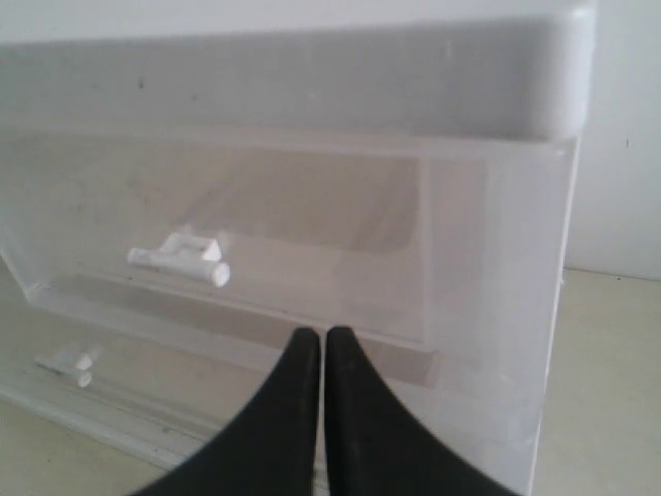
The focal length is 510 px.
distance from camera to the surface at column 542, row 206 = 8.9 centimetres
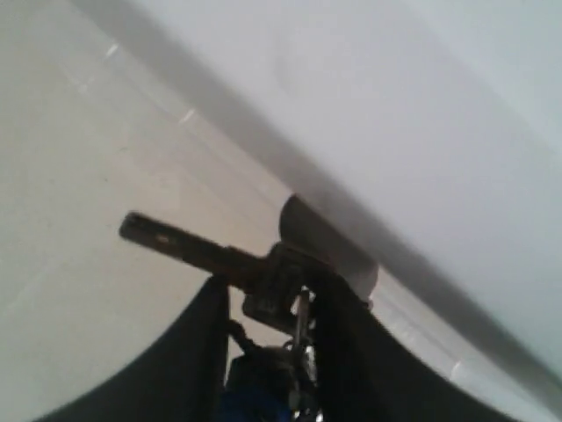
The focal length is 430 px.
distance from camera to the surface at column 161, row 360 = 7.6 centimetres
